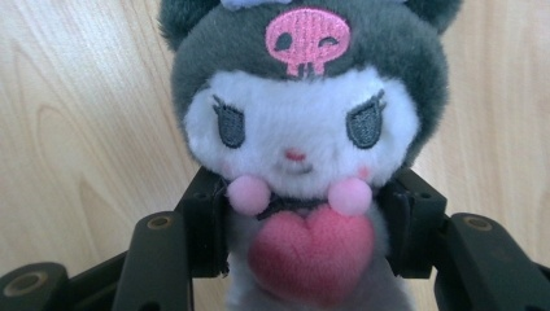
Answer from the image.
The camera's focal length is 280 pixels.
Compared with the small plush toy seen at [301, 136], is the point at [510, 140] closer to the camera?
Nope.
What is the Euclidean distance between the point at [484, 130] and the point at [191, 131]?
Around 14.8 cm.
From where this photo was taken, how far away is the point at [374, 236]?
Around 7.8 cm.
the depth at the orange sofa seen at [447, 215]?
No orange sofa visible.
